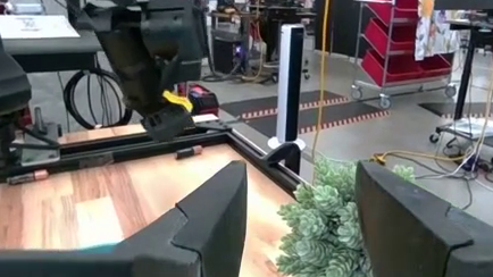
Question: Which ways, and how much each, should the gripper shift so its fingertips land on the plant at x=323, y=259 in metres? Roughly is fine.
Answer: right 0.03m, down 0.14m and forward 0.12m

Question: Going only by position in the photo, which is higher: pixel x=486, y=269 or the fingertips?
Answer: the fingertips

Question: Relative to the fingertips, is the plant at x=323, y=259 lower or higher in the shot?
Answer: lower

